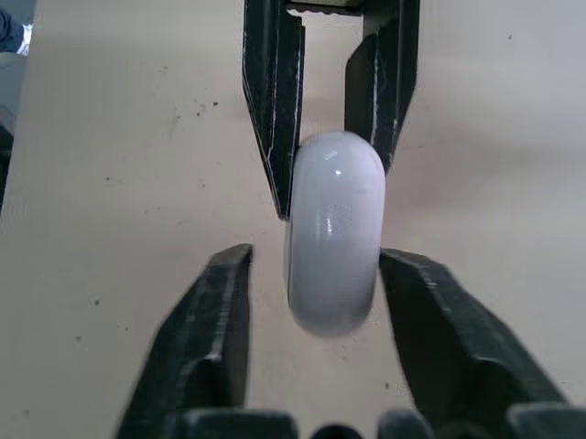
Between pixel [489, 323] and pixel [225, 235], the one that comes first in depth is pixel [489, 323].
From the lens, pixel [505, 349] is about 6 cm away.
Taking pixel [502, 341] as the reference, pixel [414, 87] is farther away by 4 cm.
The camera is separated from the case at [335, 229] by 8 cm.
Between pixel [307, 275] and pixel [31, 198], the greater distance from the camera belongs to pixel [31, 198].
